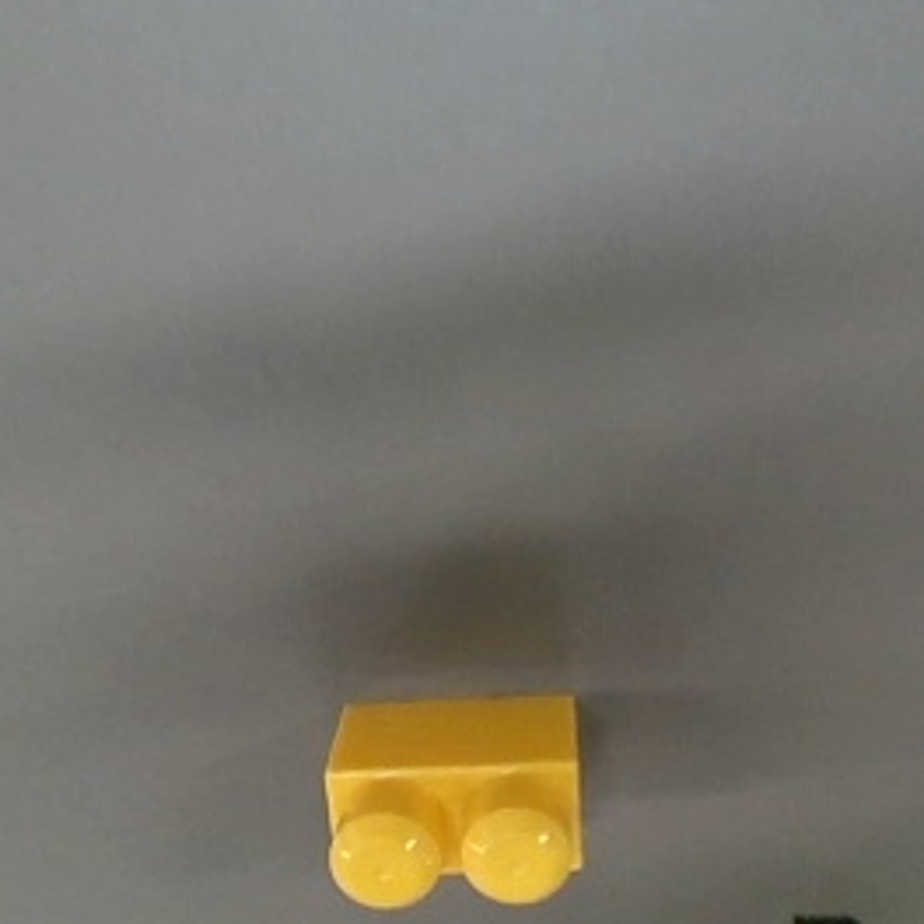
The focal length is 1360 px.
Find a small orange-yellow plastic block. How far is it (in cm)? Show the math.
Position in the image: (449, 785)
Edge pixels: (331, 808), (579, 798)
Size in pixels = sqrt((579 - 331)^2 + (808 - 798)^2) = 248 px
Actual size: about 5.9 cm
Distance from the camera = focal length * actual size / size in pixels = 1360 * 5.9 / 248 = 32.4 cm
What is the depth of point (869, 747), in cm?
36.1
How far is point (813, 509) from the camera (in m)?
0.34
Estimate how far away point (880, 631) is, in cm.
35.2
